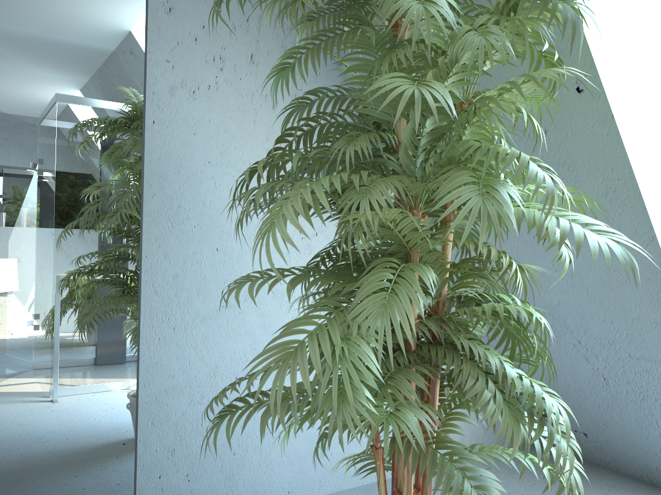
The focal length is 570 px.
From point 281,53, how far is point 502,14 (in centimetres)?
133

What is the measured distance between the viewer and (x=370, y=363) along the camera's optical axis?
1.03 m

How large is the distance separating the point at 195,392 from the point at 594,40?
1816 mm

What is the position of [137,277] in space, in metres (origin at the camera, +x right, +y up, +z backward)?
(-0.70, -0.11, -2.09)

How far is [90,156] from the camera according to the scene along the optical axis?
1992 millimetres

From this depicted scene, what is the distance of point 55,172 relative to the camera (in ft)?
6.34

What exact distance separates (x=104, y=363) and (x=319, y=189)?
1330 mm

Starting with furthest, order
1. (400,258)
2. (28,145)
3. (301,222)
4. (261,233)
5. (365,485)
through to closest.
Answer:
1. (365,485)
2. (301,222)
3. (28,145)
4. (400,258)
5. (261,233)

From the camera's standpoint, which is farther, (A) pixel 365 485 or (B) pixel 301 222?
(A) pixel 365 485

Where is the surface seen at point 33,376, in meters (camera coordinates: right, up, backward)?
(-0.99, -0.43, -1.91)

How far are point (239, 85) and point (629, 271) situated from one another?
1.63 meters

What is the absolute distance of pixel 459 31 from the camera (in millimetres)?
1075

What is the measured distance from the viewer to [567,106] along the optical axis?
1839 mm

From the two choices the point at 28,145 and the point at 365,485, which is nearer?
the point at 28,145

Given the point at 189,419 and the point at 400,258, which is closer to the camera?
the point at 400,258

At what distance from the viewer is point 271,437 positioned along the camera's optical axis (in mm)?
2380

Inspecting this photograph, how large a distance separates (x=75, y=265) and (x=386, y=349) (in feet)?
3.79

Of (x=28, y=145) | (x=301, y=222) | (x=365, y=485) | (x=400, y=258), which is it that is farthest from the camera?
(x=365, y=485)

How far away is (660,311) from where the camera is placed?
2.07 meters

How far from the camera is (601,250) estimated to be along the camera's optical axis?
2.10m

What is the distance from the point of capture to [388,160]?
135 centimetres

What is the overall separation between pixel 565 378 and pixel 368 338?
199 cm

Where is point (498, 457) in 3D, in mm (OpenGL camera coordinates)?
(405, -508, -1385)
